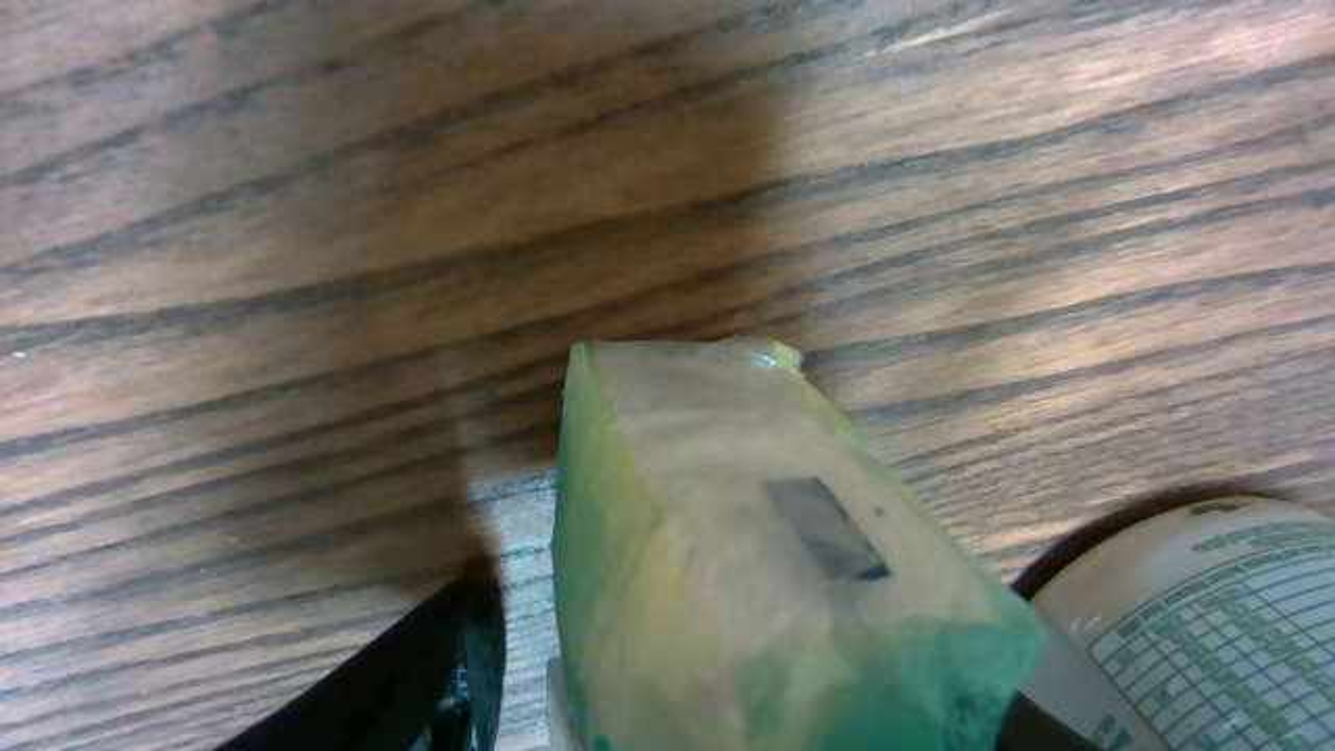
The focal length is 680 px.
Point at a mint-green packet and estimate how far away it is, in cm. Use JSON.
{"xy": [785, 622], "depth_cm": 4.9}
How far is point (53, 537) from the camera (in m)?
0.08
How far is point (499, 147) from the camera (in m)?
0.07
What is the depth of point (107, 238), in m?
0.07
